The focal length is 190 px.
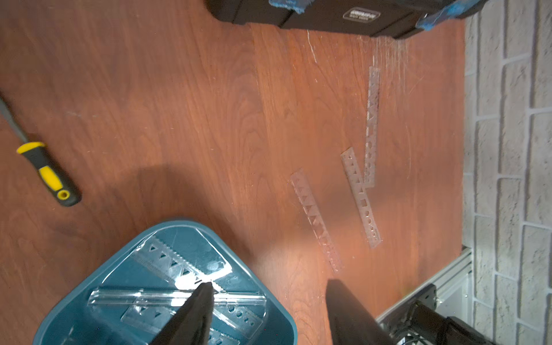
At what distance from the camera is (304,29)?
0.945 feet

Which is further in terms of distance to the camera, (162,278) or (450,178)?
(450,178)

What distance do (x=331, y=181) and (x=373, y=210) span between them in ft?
0.42

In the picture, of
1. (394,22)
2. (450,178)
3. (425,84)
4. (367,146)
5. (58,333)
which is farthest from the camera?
(450,178)

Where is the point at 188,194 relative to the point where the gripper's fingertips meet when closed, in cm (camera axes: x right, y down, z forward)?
(-10.6, -3.0, 15.1)

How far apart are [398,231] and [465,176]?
1.088 ft

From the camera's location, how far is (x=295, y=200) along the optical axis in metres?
0.32

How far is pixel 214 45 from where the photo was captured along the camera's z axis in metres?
0.24

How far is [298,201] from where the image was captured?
12.49 inches

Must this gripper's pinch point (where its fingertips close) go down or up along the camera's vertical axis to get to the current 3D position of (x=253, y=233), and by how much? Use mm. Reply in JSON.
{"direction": "down", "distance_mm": 28}

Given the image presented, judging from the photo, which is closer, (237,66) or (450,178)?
(237,66)

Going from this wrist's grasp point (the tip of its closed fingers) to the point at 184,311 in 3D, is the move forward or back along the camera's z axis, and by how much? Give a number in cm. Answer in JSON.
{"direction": "back", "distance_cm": 2.8}

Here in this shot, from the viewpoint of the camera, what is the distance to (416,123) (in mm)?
435

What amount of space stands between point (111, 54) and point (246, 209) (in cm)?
22.6

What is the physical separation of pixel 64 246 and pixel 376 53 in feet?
1.73

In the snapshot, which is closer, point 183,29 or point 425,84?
point 183,29

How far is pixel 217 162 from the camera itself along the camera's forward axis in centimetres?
25.8

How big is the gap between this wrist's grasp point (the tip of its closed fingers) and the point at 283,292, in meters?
0.26

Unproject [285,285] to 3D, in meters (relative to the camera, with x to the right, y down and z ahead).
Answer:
(0.023, 0.168, 0.320)

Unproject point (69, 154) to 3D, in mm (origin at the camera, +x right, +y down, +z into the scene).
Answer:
(-205, -22, 196)

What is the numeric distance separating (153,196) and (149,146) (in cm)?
5.5

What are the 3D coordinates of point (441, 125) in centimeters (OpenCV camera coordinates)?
(42.2, -12.0, 48.1)

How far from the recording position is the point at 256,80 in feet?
0.89

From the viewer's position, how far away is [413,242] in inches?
18.47

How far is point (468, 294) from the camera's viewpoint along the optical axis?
0.61 m

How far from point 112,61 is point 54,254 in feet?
0.64

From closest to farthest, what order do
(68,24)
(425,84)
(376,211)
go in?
1. (68,24)
2. (376,211)
3. (425,84)
